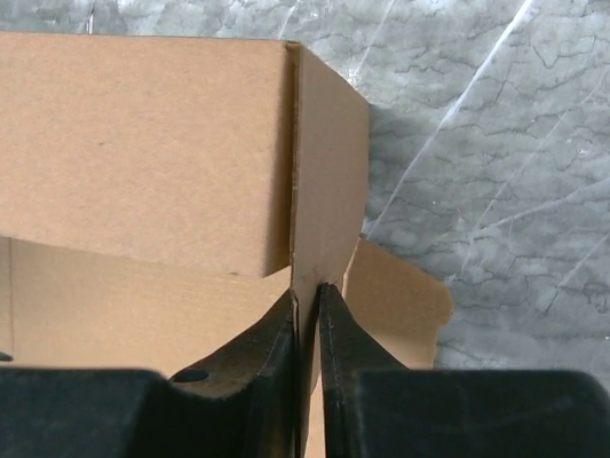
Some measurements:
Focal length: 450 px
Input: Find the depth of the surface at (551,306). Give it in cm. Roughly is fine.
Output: Roughly 17 cm
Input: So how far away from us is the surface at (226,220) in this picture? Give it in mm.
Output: Roughly 95 mm
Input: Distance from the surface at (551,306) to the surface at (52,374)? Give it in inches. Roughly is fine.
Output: Roughly 7 in
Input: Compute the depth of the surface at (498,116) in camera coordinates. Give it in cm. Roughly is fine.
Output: Roughly 17 cm
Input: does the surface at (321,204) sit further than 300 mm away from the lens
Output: No
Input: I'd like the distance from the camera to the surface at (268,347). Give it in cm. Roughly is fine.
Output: Roughly 9 cm
